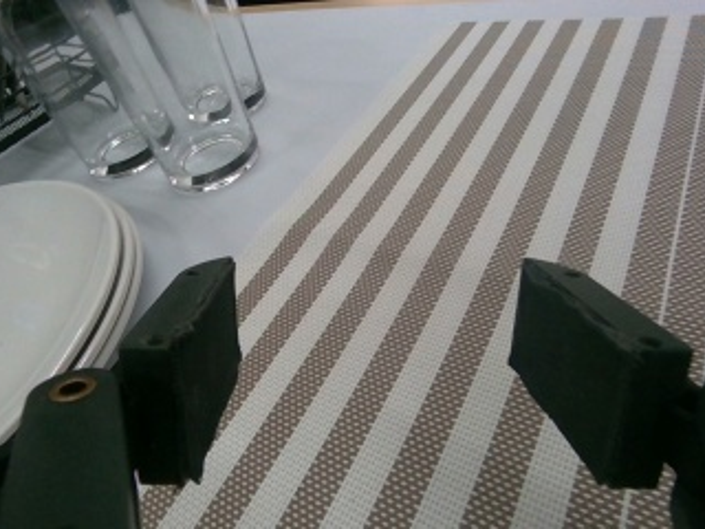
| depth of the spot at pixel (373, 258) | 20.1 centimetres |
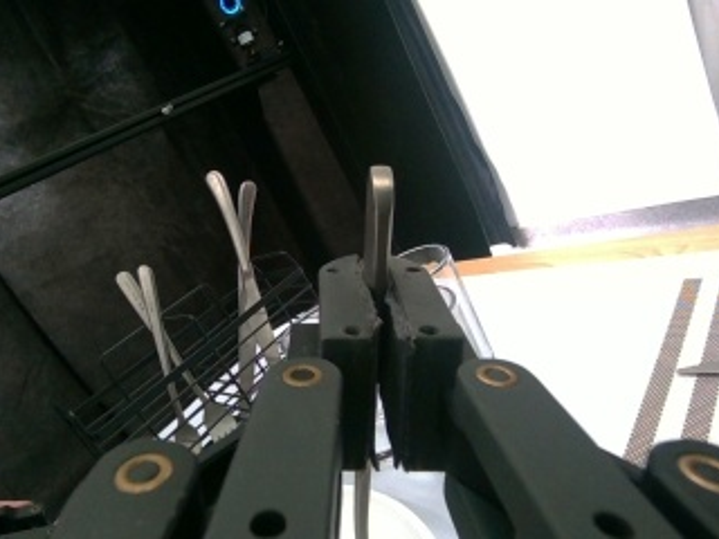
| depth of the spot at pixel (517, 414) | 6.5 centimetres |
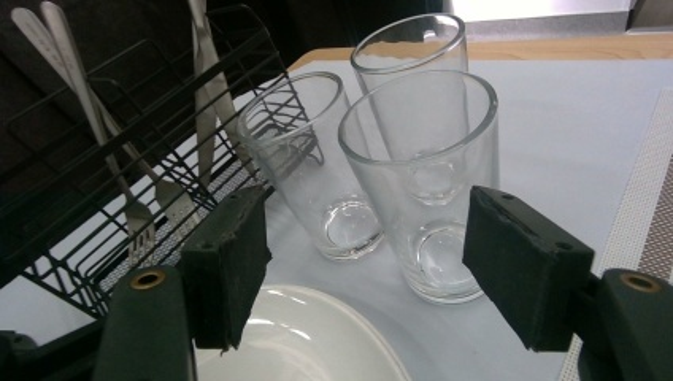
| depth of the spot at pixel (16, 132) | 85.8 centimetres |
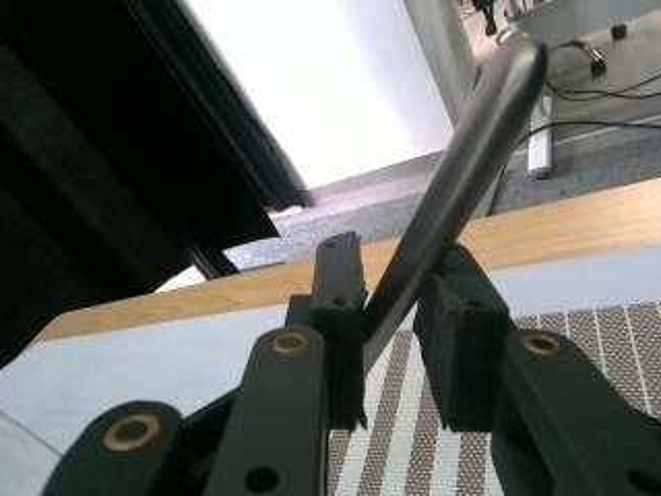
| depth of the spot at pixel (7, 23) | 118.6 centimetres |
